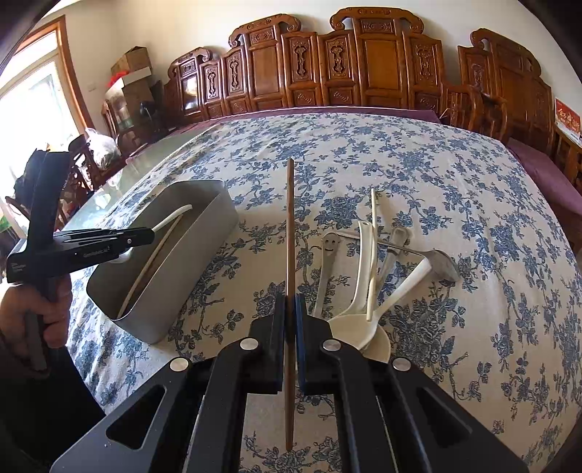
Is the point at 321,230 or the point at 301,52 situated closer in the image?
the point at 321,230

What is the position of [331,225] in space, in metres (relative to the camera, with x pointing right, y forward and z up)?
(0.047, 0.251, 0.023)

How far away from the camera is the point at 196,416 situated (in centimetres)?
5.6

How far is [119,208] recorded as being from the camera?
427mm

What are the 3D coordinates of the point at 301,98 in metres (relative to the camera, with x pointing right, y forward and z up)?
(0.066, 1.119, 0.867)

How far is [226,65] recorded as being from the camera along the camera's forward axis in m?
1.133

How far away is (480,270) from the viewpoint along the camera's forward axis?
170mm

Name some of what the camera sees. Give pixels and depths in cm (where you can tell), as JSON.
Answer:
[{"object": "cream chopstick", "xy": [372, 255], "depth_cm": 18.9}, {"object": "bin", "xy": [204, 255], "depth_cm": 23.2}, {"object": "brown chopstick", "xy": [290, 218]}, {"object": "metal spoon", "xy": [442, 267], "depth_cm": 17.6}, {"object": "metal smiley-handled utensil", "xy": [327, 251], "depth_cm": 22.6}]

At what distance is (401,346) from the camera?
147 millimetres

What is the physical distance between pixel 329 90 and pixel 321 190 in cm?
109.0

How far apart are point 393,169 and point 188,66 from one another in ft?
6.054

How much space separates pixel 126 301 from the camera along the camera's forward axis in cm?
22.4

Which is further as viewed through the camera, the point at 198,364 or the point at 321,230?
the point at 321,230

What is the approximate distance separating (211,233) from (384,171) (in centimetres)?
26.2

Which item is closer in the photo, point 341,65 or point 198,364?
point 198,364

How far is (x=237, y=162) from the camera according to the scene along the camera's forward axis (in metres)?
0.405

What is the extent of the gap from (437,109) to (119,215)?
1389 mm

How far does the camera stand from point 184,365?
0.214ft
